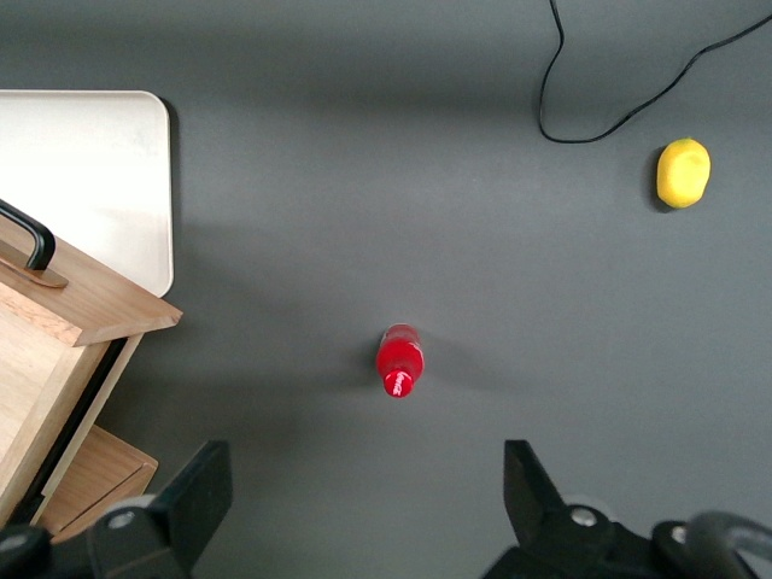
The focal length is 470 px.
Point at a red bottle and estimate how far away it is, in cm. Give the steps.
Pixel: (401, 361)
Opposite edges: (375, 360), (423, 360)
Apparent span = 423 - 375 = 48 px
Actual span ≈ 5.0 cm
Distance = focal length × actual span / apparent span = 470 × 5.0 / 48 = 49.0 cm
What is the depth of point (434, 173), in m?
0.59
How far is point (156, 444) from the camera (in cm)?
63.5
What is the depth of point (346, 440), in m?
0.63
